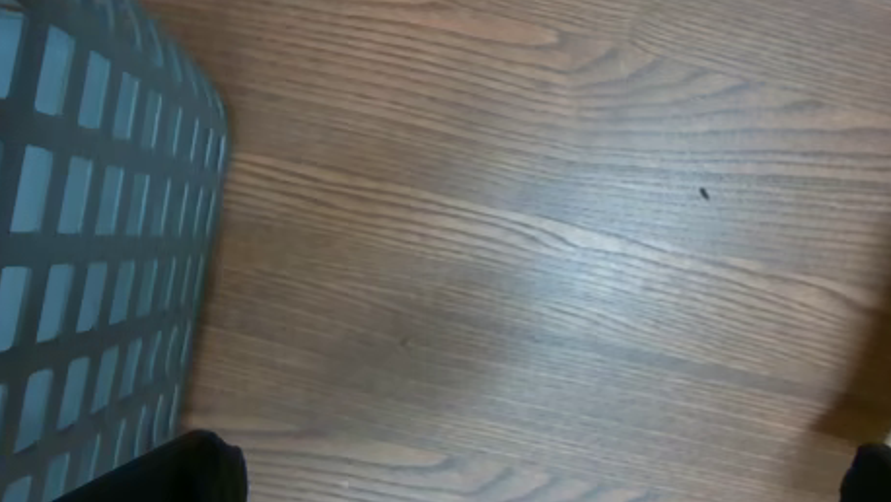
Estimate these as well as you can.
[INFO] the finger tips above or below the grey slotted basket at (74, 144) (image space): below
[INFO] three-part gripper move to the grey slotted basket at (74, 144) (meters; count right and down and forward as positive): (-0.16, -0.01, +0.13)
